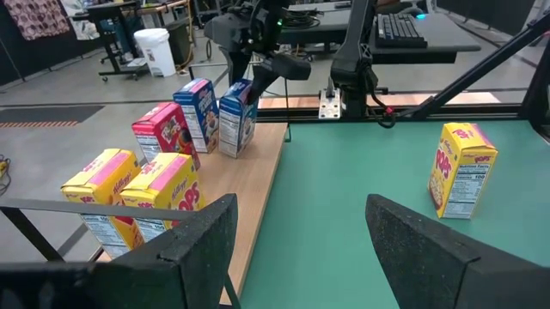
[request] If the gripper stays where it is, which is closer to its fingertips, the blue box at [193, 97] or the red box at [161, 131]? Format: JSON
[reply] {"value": "red box"}
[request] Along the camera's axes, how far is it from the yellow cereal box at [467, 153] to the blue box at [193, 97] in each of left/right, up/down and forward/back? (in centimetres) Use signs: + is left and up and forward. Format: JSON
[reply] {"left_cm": 37.9, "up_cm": 9.7, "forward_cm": 13.2}
